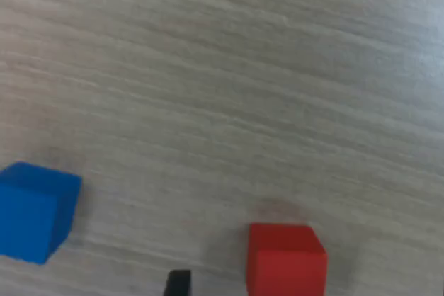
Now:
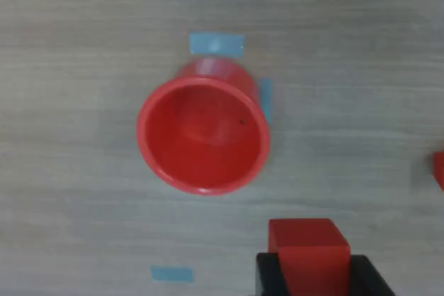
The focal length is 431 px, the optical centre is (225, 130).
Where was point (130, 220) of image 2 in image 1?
out of view
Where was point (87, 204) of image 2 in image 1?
out of view
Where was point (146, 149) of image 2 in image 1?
out of view
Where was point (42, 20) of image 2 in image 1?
out of view
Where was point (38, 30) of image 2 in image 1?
out of view
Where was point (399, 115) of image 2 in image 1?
out of view
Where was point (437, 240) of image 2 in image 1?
out of view
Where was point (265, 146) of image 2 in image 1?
out of view
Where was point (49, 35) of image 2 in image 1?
out of view
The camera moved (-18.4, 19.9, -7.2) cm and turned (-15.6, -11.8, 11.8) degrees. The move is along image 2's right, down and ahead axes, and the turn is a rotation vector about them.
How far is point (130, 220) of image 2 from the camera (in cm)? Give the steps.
Match in image 1: out of view, so can't triangulate
Depth ≈ 44.0 cm
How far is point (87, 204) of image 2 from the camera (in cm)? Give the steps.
Match in image 1: out of view, so can't triangulate
Depth ≈ 43.6 cm
